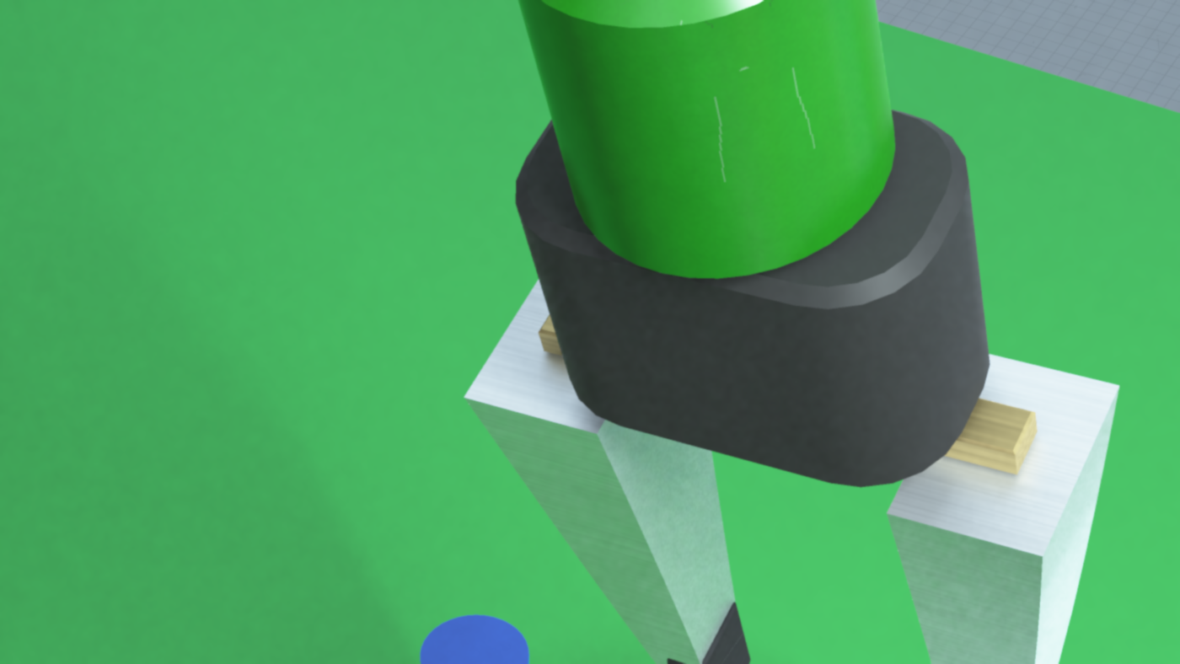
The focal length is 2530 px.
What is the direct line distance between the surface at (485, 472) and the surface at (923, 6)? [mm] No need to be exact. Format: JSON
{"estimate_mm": 1853}
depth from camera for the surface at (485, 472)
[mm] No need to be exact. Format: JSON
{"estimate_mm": 935}
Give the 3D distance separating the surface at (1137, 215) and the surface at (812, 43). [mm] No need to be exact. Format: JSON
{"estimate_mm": 744}
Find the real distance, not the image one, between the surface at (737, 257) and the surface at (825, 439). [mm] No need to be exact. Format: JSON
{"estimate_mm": 41}
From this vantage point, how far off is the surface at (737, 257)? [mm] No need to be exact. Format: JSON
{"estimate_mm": 363}
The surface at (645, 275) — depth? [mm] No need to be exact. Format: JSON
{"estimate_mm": 379}
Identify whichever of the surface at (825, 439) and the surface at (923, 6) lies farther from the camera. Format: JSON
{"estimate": "surface at (923, 6)"}
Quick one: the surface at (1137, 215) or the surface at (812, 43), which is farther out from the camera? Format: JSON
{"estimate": "surface at (1137, 215)"}
